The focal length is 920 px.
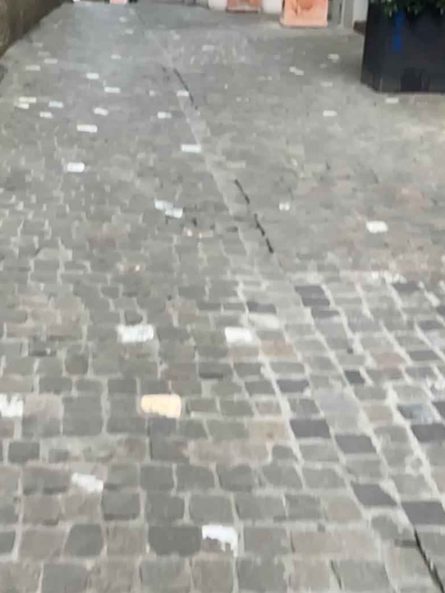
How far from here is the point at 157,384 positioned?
2.61m

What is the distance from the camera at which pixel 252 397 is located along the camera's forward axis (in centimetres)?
259

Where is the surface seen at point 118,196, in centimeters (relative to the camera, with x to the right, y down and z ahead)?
(-47, -46, 417)

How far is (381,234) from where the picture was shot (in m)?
3.93

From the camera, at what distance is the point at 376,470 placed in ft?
7.59

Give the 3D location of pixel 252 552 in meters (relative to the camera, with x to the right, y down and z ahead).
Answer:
(0.06, 0.55, 1.98)

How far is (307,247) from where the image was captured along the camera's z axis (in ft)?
12.3

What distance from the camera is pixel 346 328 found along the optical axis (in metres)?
3.05

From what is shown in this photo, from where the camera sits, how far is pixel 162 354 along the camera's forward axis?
9.14 ft

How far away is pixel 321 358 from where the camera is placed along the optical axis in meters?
2.85

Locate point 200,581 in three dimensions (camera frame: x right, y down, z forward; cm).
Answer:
(-4, 58, 187)

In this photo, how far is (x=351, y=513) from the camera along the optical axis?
2.14 m
